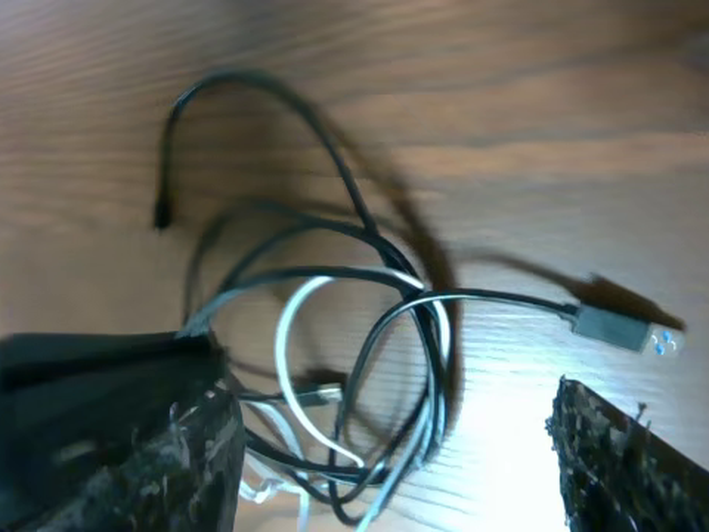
### Tell me if the surface at 576,482 is nearer to the camera than 170 millimeters. Return a boolean.
true

### Tell me if the surface at 3,161 is nearer to the camera than 800 millimeters. Return a boolean.
true

### Tell me if the surface at 405,325 is nearer to the camera than 300 millimeters. Return a boolean.
true

### Tell me if the surface at 545,154 is nearer to the camera than 410 millimeters. Return a boolean.
true

### Tell me if the surface at 674,476 is nearer to the camera than 100 millimeters. Return a boolean.
true

### Tell me if the surface at 164,282 is nearer to the camera than 610 millimeters. Return a boolean.
true

### Estimate the real-world distance between the surface at 576,482 and the surface at 3,161.
484 millimeters

### From where this photo was taken, how far away is the surface at 61,271?
399 millimeters

